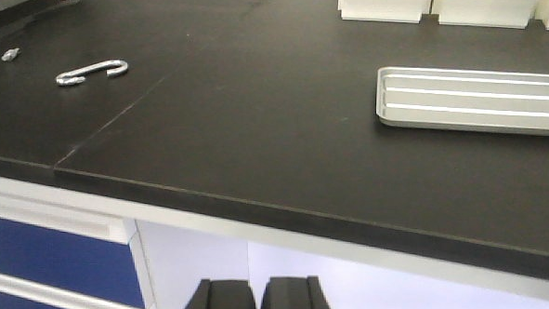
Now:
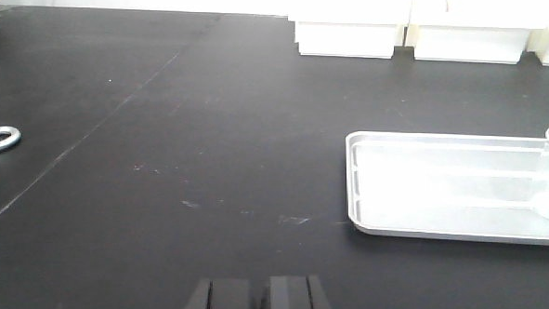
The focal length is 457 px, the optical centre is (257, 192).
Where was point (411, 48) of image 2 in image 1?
[437, 15]
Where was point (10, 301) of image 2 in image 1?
[145, 153]
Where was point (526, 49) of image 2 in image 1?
[533, 17]
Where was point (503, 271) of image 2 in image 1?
[485, 147]
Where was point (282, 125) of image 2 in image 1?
[327, 65]
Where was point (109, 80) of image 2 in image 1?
[186, 34]
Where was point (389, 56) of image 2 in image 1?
[417, 21]
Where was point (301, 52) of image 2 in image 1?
[343, 17]
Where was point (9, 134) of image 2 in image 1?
[120, 65]
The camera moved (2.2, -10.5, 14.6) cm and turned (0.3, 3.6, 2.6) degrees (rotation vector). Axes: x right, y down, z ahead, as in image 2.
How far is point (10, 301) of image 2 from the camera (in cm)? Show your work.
Match in image 1: (145, 153)
Lens distortion: small
Corrected for the turn = (145, 153) rotated by (-0.3, -3.6, -2.6) degrees = (112, 161)
Shift in y = 161 - 301 = -140 px
Pixels from centre = 161 - 192 = -31 px
Depth = (focal length × move down - pixels from centre × move ahead) / shift = (457 × (-10.5) - (-31) × 14.6) / (-140) = (-4798.5 - (-452.6)) / (-140) = -4345.9 / (-140) = 31.0 cm
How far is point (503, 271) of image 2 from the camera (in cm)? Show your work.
Match in image 1: (485, 147)
Lens distortion: small
Corrected for the turn = (485, 147) rotated by (-0.3, -3.6, -2.6) degrees = (448, 141)
Shift in y = 141 - 271 = -130 px
Pixels from centre = 141 - 192 = -51 px
Depth = (focal length × move down - pixels from centre × move ahead) / shift = (457 × (-10.5) - (-51) × 14.6) / (-130) = (-4798.5 - (-744.6)) / (-130) = -4053.9 / (-130) = 31.2 cm
